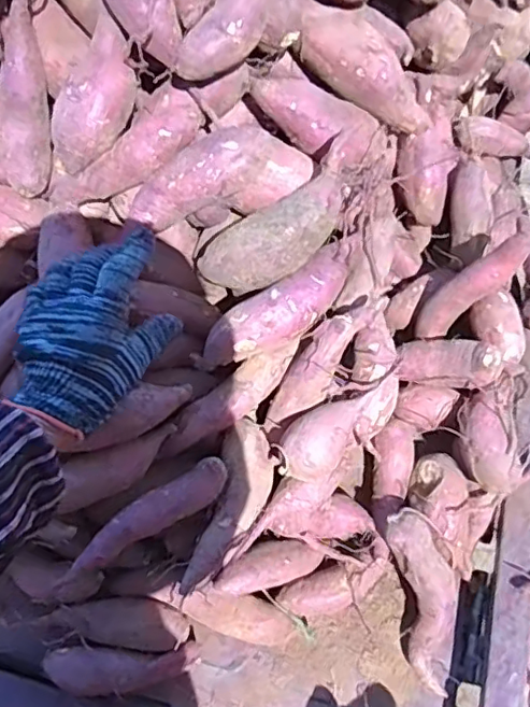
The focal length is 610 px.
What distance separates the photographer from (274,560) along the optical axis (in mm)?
541

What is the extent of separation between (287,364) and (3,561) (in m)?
0.285

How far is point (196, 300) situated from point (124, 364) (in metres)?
0.154

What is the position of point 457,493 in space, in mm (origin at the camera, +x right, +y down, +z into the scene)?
(177, 129, 558)

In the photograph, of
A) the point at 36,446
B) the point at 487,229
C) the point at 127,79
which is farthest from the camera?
the point at 487,229

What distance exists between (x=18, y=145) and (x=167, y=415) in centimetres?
28.3

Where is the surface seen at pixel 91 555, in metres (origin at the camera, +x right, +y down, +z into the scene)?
(-0.150, 0.175, 0.519)

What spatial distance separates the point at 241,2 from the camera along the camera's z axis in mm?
481

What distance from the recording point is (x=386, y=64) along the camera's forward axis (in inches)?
21.81

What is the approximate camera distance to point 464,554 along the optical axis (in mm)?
562

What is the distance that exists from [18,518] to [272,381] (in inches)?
10.01

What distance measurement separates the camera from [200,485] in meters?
0.525

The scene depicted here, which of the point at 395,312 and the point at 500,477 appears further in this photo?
the point at 395,312

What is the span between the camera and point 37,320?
1.393 ft

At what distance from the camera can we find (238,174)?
51.5 centimetres

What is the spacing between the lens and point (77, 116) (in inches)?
19.38

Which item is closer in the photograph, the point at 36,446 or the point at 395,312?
the point at 36,446

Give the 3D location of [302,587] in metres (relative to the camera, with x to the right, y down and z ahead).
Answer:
(0.035, 0.216, 0.556)

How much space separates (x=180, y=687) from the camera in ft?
1.800

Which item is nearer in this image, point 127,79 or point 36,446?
point 36,446

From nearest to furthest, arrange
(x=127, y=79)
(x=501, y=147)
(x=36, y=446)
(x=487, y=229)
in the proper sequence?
(x=36, y=446) → (x=127, y=79) → (x=487, y=229) → (x=501, y=147)

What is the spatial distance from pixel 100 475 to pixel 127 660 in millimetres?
168

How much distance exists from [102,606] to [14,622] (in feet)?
0.271
